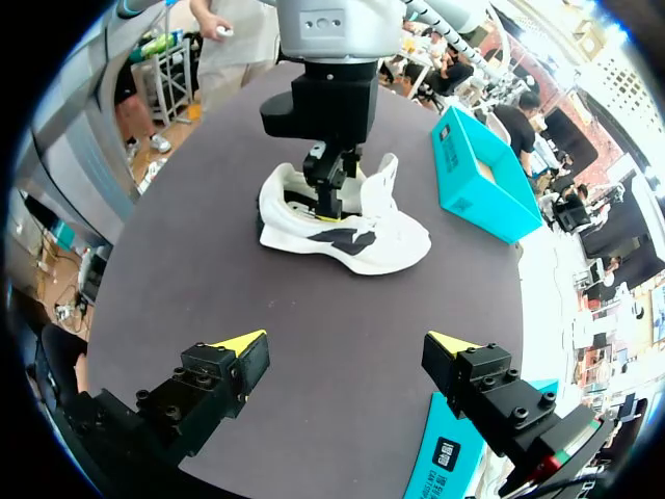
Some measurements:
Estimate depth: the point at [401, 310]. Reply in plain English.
About 360 mm.
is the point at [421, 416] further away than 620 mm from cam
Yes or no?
No.
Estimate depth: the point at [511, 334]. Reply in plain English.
421 mm.
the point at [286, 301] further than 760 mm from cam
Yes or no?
No.
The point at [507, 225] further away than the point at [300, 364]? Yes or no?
Yes.
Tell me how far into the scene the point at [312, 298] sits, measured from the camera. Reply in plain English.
It's 324 mm away.
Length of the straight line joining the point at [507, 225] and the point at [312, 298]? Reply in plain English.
Close to 528 mm.
